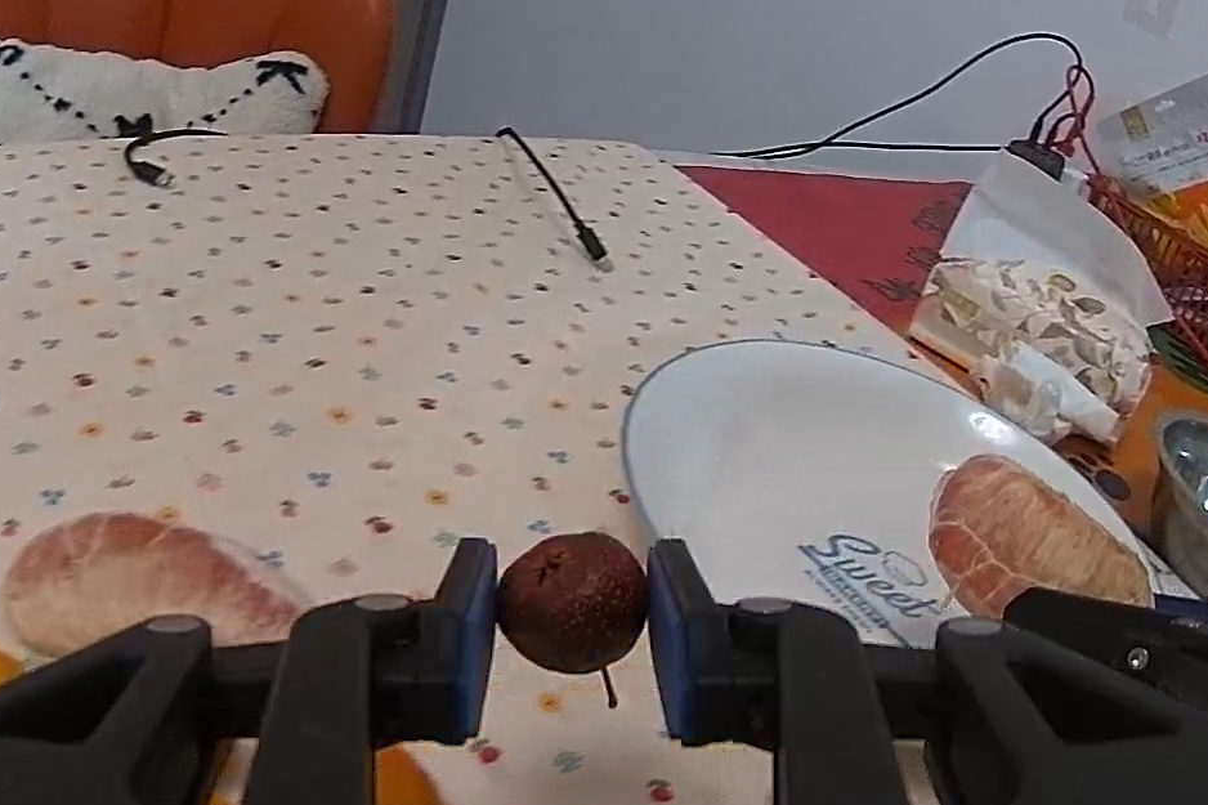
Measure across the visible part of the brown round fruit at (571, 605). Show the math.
Physical span ≈ 2.1 cm
Endpoints: (571, 535), (571, 672)
Span in pixels = 672 - 535 = 137 px
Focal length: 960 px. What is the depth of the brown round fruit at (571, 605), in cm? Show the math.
Depth = focal length · physical span / span in pixels = 960 · 2.1 / 137 = 14.7 cm
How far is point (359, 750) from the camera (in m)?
0.073
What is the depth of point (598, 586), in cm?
14.1
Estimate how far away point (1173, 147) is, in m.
0.730
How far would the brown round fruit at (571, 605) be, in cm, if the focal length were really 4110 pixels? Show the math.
Depth = focal length · physical span / span in pixels = 4110 · 2.1 / 137 = 63.0 cm
